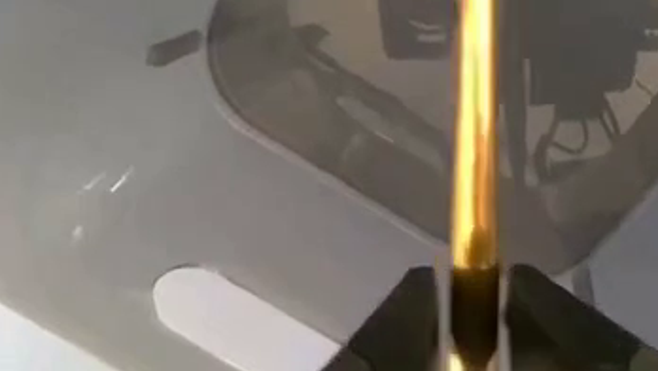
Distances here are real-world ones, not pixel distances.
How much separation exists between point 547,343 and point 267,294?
14.6 centimetres

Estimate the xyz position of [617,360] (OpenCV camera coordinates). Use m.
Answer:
(0.033, 0.020, 0.066)

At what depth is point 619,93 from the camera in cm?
14.4

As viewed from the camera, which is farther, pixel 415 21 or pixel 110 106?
pixel 110 106

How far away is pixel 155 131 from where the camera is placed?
0.20 m

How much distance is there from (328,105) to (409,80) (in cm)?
2.5

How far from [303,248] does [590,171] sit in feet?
0.30

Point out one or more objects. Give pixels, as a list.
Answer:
- thin orange-brown utensil (469, 89)

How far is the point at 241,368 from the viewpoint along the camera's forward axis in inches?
9.06

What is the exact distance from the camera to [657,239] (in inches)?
6.14

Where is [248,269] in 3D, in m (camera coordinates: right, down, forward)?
(-0.026, 0.028, 0.209)

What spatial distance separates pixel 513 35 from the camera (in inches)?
5.78

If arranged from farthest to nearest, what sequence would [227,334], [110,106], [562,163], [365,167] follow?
[227,334] > [110,106] > [365,167] > [562,163]

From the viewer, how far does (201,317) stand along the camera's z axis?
8.88 inches

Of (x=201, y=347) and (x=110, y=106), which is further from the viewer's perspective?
(x=201, y=347)

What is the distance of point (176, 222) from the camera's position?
0.693 feet

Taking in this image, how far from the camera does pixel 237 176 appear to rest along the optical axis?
195mm

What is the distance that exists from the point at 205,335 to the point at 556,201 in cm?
13.6
